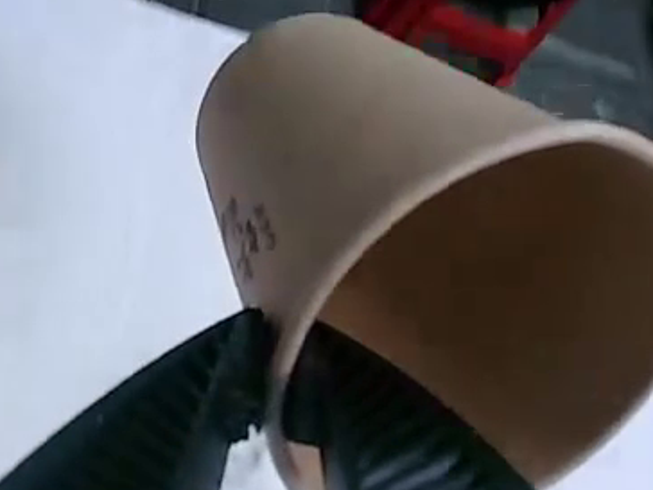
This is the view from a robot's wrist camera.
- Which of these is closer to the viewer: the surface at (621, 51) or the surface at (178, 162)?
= surface at (178, 162)
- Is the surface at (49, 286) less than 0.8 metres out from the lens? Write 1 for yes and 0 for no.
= 1
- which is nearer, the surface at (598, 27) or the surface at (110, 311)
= surface at (110, 311)
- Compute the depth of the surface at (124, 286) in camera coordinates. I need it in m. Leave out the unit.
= 0.351
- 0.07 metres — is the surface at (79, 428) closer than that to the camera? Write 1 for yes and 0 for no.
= 0
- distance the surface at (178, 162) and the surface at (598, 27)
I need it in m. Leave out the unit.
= 1.590
